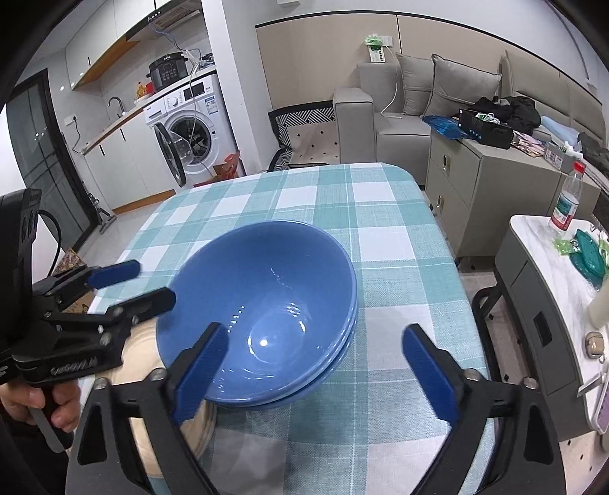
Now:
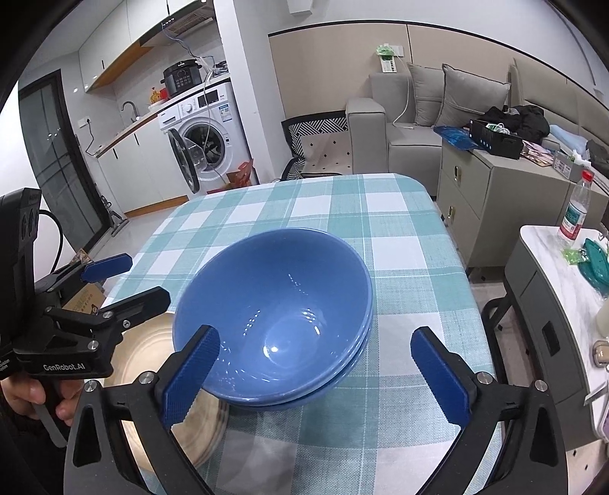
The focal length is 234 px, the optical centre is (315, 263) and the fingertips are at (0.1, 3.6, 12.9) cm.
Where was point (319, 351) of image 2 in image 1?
[305, 346]
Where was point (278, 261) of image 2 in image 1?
[263, 254]
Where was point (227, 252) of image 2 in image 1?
[211, 246]
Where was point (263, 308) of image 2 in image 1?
[249, 302]
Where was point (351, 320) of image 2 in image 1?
[337, 313]
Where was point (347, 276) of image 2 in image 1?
[332, 269]
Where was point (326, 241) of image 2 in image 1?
[311, 234]
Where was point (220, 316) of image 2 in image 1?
[206, 312]
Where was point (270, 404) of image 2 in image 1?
[260, 403]
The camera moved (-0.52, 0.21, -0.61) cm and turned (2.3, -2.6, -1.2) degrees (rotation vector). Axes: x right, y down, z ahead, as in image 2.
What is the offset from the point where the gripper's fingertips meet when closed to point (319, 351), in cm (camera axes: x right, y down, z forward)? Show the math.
Same point in image 1: (305, 346)
Lens distortion: small
Corrected for the turn = (305, 346) rotated by (-2.3, 2.6, 1.2) degrees = (314, 357)
Parallax in y = 357 - 351 = 6 px, too small to triangulate
Depth ~ 20.2 cm
Right of the camera ~ 0.3 cm
Down from the camera ~ 8.0 cm
Offset = (right, down, depth) - fingertips = (0.3, 8.0, 20.2) - (0.1, 3.6, 12.9) = (0.2, 4.4, 7.3) cm
Would the fingertips close on that exact spot? no
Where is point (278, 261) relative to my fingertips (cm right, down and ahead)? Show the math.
Same point in image 1: (263, 254)
Lens distortion: small
Corrected for the turn = (263, 254) rotated by (-2.3, 2.6, 1.2) degrees = (274, 262)
Parallax in x = 274 - 278 = -4 px, too small to triangulate
Depth ~ 24.2 cm
Right of the camera = (x - centre x) * depth / focal length = (278 - 315) * 24.2 / 234 = -3.8 cm
Down from the camera = (y - centre y) * depth / focal length = (261 - 263) * 24.2 / 234 = -0.2 cm
Offset = (right, down, depth) - fingertips = (-3.8, -0.2, 24.2) - (0.1, 3.6, 12.9) = (-3.9, -3.8, 11.3) cm
Would the fingertips close on that exact spot? no
